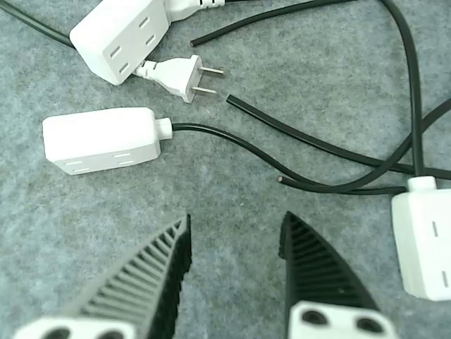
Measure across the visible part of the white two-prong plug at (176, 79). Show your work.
Physical span ≈ 2.1 cm
Opposite edges: (170, 92), (188, 58)
Span in the image = sqrt((188 - 170)^2 + (92 - 58)^2) = 38 px
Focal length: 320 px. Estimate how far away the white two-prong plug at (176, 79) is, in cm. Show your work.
Depth = focal length * physical span / span in the image = 320 * 2.1 / 38 = 17.7 cm
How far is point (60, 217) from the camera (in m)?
0.16
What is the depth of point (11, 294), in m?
0.15
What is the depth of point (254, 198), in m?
0.17
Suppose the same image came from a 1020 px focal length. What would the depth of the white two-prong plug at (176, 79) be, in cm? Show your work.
Depth = focal length * physical span / span in the image = 1020 * 2.1 / 38 = 56.4 cm
